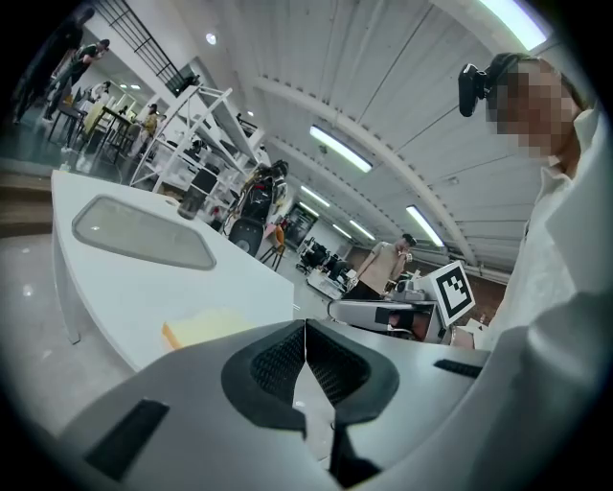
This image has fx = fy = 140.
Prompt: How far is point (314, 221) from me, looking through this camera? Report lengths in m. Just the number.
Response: 4.60

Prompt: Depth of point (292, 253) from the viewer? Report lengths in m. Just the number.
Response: 4.66

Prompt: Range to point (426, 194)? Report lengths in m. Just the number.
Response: 1.88

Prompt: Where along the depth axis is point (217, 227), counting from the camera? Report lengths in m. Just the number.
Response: 2.77

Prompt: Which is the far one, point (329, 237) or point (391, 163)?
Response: point (329, 237)

